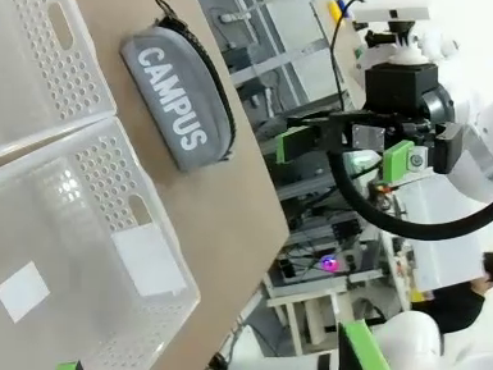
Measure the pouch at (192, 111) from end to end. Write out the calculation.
True span ≈ 20.8 cm
Opposite edges: (151, 27), (218, 162)
Span in pixels = √((218 - 151)² + (162 - 27)²) = 151 px
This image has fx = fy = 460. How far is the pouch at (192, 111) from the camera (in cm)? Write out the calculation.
Depth = focal length × true span / span in pixels = 460 × 20.8 / 151 = 63.4 cm
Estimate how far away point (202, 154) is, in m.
0.646
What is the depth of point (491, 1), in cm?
277.3
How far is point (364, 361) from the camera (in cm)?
10.6
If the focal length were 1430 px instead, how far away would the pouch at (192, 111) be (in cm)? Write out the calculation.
Depth = focal length × true span / span in pixels = 1430 × 20.8 / 151 = 197.0 cm
